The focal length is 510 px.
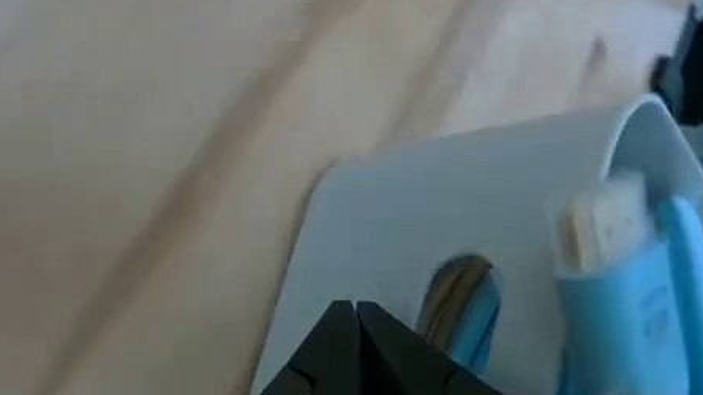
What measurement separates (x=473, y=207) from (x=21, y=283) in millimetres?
102

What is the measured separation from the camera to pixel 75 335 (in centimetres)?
10.6

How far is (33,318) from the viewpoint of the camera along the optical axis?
100 millimetres

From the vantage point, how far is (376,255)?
0.440ft

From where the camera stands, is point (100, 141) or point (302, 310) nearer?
point (100, 141)

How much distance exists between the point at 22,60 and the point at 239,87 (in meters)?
0.052

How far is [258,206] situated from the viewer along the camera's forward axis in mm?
140

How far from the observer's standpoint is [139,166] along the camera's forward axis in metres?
0.116

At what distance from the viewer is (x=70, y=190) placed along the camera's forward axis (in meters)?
0.105

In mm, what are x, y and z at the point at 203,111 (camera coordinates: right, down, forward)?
(-38, -22, 128)

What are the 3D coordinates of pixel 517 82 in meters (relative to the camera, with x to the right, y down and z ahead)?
(0.072, -0.050, 0.236)

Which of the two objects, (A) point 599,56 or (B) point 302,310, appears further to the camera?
(A) point 599,56

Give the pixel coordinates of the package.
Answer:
(624, 319)

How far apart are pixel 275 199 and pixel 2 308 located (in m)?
0.072

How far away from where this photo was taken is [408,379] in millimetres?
70

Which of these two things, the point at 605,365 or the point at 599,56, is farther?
the point at 599,56

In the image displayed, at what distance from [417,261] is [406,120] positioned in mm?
71

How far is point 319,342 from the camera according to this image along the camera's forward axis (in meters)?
0.082
